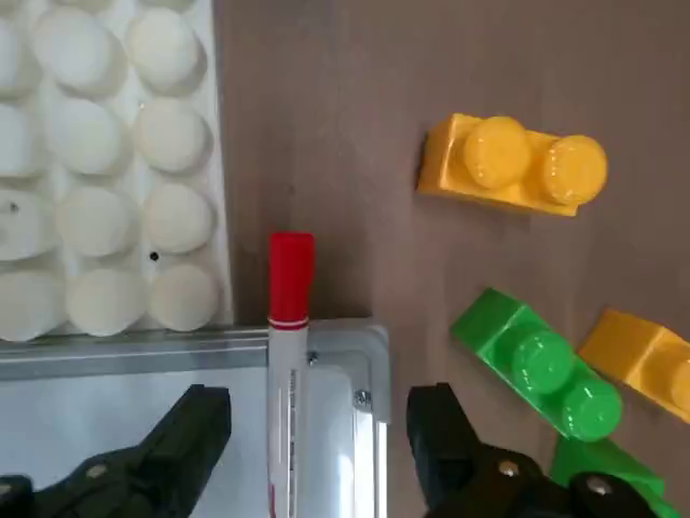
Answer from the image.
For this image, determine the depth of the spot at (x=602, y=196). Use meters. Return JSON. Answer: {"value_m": 0.215}
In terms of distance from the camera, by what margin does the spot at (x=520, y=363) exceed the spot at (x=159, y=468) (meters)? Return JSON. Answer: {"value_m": 0.072}
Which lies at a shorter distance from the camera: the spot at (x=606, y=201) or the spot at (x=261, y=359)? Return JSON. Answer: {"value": "spot at (x=261, y=359)"}
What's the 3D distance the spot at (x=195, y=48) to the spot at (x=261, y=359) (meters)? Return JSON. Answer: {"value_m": 0.125}
